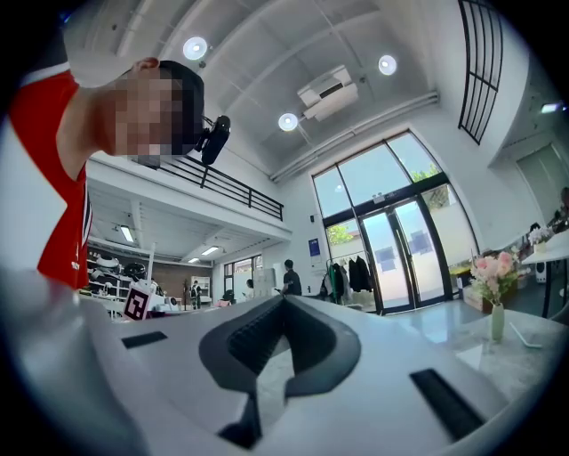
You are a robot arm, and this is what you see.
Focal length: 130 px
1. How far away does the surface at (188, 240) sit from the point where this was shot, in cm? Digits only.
385.2
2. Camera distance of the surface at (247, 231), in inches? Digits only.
127.3
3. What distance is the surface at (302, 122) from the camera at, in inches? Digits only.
153.6
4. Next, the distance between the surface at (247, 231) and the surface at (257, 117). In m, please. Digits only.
3.805
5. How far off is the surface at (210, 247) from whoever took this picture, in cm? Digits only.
418.7
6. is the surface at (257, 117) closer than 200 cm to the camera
No.
